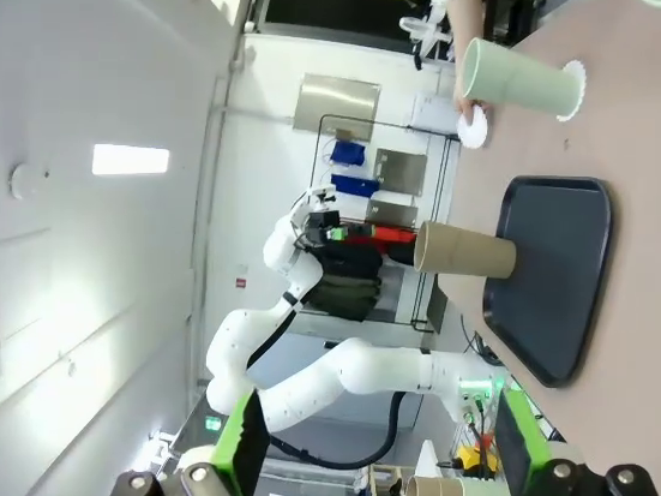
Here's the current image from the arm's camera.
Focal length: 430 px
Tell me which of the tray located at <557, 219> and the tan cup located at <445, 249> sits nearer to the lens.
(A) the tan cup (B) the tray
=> B
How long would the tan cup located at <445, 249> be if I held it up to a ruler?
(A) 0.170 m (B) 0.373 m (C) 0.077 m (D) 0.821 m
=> A
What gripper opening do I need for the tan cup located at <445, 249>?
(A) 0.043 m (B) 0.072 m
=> B
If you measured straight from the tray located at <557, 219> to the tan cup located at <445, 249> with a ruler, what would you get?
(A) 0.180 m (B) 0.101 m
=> A
